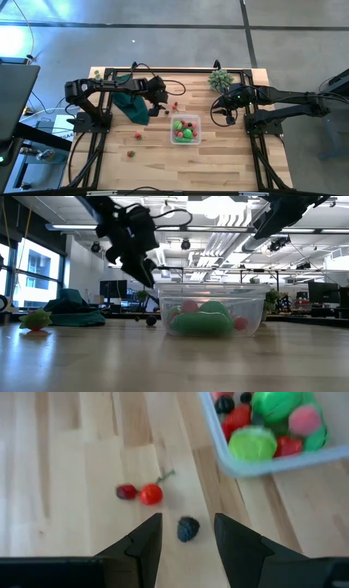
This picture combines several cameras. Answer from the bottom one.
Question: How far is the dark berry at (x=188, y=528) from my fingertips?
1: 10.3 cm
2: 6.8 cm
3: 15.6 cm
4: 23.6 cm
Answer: 2: 6.8 cm

